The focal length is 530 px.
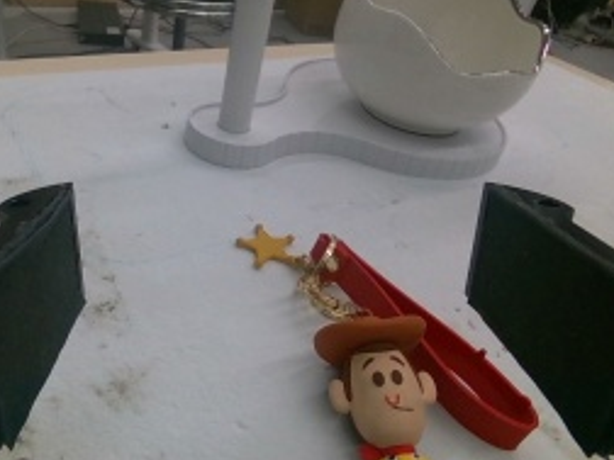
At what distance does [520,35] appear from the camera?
1.261 ft

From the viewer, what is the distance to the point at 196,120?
319 millimetres

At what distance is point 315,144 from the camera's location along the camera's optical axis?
347mm

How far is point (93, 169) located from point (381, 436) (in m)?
0.198

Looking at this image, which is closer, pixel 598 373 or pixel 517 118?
pixel 598 373

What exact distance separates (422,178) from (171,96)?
183mm

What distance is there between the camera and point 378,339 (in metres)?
0.195

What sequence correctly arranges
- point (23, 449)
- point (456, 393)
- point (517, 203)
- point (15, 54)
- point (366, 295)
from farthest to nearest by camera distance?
point (15, 54), point (366, 295), point (456, 393), point (23, 449), point (517, 203)

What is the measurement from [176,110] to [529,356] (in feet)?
1.000

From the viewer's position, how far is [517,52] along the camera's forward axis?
38.2cm

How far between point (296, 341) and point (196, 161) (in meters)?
0.137

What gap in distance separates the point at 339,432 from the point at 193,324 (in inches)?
2.69

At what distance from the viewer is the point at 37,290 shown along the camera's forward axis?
0.078 meters

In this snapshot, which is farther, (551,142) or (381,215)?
(551,142)

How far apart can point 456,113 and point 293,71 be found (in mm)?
141

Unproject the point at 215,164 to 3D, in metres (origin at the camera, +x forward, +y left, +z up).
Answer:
(0.310, 0.055, 0.039)

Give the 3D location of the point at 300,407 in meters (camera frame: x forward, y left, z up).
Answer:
(0.195, 0.003, -0.064)

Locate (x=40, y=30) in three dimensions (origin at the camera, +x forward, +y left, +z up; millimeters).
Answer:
(1990, 1084, 815)

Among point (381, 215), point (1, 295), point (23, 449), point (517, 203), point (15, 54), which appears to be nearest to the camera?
point (1, 295)

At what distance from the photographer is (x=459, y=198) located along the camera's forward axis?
34.8 cm

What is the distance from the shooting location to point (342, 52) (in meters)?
0.359

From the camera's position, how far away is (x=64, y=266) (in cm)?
8.9

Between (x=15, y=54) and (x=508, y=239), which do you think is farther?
(x=15, y=54)
